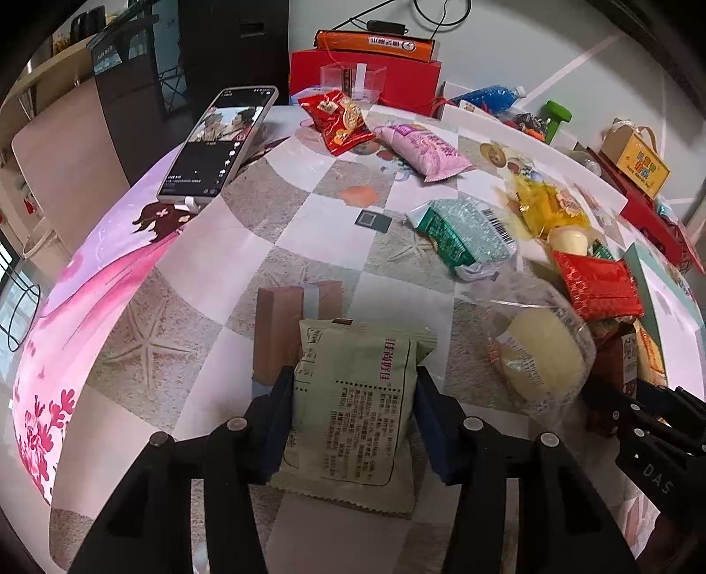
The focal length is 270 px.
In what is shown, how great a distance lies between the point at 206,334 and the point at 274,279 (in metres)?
0.054

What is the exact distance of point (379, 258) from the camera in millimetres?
177

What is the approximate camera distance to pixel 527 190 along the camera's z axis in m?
0.201

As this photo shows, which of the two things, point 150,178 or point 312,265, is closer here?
point 312,265

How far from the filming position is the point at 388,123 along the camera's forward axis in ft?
0.953

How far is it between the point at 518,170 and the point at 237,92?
357 mm

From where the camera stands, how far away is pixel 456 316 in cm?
15.8

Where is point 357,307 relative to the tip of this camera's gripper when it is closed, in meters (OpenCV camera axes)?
(0.004, -0.033, 0.027)

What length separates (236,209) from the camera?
16.2 centimetres

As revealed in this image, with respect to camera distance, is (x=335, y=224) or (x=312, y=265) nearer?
(x=312, y=265)

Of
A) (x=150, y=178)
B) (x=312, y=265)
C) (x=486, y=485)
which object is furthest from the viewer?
(x=150, y=178)

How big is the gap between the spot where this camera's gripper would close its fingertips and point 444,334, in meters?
0.060

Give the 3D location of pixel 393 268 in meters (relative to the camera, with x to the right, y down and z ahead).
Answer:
(0.027, -0.023, 0.174)

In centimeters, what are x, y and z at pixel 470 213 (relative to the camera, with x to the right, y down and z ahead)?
(8.2, -6.3, 16.8)

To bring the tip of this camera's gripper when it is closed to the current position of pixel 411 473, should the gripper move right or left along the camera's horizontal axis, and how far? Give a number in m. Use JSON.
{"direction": "right", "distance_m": 0.026}

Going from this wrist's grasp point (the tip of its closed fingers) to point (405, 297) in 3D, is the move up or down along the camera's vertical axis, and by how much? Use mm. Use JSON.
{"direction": "up", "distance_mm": 39}

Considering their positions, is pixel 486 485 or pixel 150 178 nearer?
pixel 486 485

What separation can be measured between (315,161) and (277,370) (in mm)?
199

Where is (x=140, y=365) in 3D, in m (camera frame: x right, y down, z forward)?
(-0.101, 0.029, 0.099)

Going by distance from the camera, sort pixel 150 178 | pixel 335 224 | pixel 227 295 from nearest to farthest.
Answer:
pixel 227 295, pixel 335 224, pixel 150 178

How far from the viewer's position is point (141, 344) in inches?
3.95

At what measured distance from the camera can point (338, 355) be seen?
113mm

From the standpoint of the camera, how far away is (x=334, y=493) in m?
0.094

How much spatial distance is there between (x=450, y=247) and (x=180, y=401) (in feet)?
0.588

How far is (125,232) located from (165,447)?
8.57 inches

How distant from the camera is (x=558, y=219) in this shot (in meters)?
0.187

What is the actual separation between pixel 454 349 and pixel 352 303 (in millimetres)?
65
